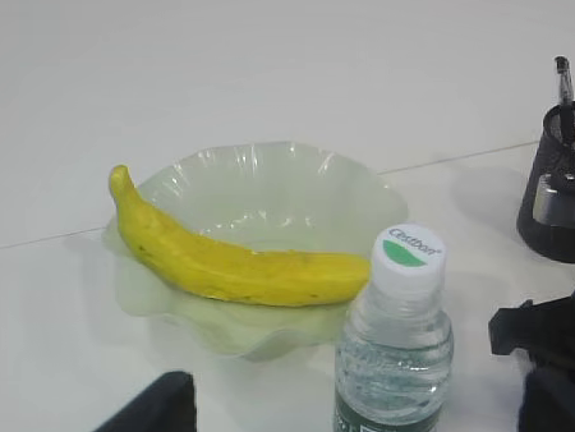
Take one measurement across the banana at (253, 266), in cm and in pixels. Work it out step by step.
Actual size ≈ 16.8 cm
Opposite edges: (118, 214), (343, 301)
Size in pixels = sqrt((343 - 118)^2 + (301 - 214)^2) = 241 px
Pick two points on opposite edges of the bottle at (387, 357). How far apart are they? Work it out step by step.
Actual size ≈ 5.5 cm
Opposite edges: (338, 347), (449, 370)
Size in pixels = sqrt((449 - 338)^2 + (370 - 347)^2) = 113 px
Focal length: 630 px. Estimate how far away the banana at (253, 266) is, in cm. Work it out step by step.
Depth = focal length * actual size / size in pixels = 630 * 16.8 / 241 = 43.9 cm
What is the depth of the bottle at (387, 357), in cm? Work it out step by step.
Depth = focal length * actual size / size in pixels = 630 * 5.5 / 113 = 30.7 cm
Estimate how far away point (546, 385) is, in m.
0.11
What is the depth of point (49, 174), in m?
0.58
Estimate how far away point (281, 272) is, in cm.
45.3
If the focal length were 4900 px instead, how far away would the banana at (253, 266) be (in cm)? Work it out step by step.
Depth = focal length * actual size / size in pixels = 4900 * 16.8 / 241 = 341.6 cm
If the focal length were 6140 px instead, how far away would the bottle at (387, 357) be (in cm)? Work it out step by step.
Depth = focal length * actual size / size in pixels = 6140 * 5.5 / 113 = 298.8 cm
